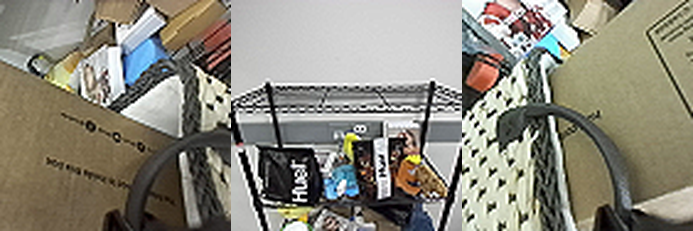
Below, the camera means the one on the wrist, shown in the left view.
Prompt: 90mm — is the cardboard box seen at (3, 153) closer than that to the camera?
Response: no

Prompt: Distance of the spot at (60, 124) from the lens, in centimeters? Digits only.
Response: 17.7

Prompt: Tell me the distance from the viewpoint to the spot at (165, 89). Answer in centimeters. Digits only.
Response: 22.2

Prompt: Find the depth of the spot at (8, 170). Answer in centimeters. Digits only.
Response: 14.0

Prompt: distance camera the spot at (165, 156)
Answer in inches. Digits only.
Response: 5.0

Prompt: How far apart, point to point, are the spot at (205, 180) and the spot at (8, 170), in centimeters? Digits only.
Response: 13.0

